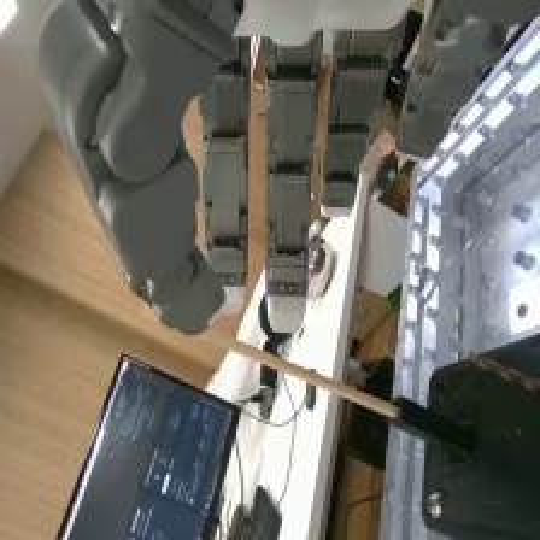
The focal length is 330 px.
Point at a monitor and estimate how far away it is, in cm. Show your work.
Position in the image: (155, 468)
Opposite edges: (91, 447), (221, 493)
Span in the image = √((221 − 91)² + (493 − 447)²) = 138 px
Real span ≈ 32.5 cm
Depth = focal length × real span ÷ span in the image = 330 × 32.5 ÷ 138 = 77.7 cm
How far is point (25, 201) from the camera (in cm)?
250.4
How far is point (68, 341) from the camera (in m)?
2.401
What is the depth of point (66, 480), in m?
2.220
